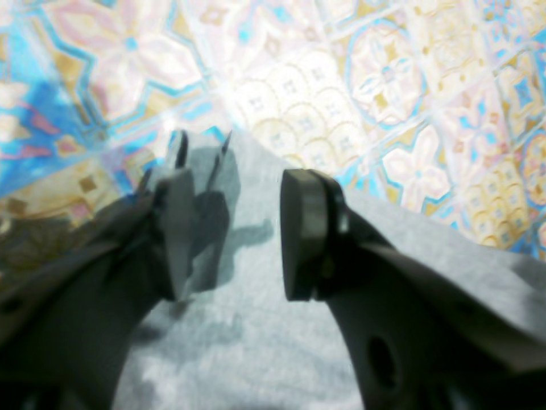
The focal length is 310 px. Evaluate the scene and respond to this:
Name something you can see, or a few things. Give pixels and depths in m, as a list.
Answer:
- grey cloth [248, 342]: 0.187 m

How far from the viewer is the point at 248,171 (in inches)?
7.37

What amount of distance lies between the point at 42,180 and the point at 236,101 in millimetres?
122

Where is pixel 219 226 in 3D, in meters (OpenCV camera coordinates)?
(-0.032, 0.013, 0.182)

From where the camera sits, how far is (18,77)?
0.15 meters

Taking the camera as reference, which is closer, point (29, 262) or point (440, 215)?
point (29, 262)

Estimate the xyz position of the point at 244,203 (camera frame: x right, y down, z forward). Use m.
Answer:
(-0.018, -0.001, 0.186)

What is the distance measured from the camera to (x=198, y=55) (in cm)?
18.9

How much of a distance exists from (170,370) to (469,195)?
30.6 centimetres

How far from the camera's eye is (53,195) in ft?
0.50

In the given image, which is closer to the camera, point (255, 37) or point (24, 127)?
point (24, 127)

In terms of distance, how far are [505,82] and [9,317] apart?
0.43 m

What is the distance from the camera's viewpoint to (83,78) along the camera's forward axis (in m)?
0.16

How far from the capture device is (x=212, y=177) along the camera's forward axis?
18.1cm

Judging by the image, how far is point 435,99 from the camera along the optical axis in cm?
28.9

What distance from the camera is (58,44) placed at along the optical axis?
0.507ft

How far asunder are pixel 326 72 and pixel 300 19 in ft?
0.13

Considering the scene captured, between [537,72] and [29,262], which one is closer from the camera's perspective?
[29,262]
